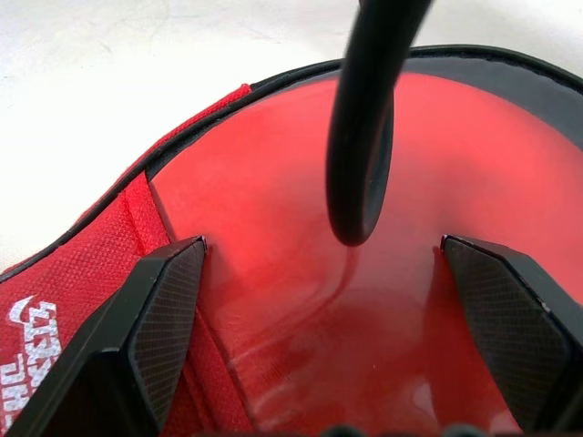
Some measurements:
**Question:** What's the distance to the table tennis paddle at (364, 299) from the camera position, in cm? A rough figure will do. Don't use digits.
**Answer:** Ten centimetres

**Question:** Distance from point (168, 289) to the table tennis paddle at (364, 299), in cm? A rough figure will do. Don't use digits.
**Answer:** Five centimetres

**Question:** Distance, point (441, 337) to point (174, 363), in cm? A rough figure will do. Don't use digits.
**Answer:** Seven centimetres

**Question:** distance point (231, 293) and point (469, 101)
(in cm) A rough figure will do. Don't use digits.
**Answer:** Ten centimetres

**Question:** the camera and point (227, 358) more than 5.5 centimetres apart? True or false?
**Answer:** True

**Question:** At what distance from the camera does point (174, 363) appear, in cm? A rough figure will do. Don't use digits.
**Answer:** Seven centimetres

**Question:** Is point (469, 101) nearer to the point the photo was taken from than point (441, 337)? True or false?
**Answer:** False

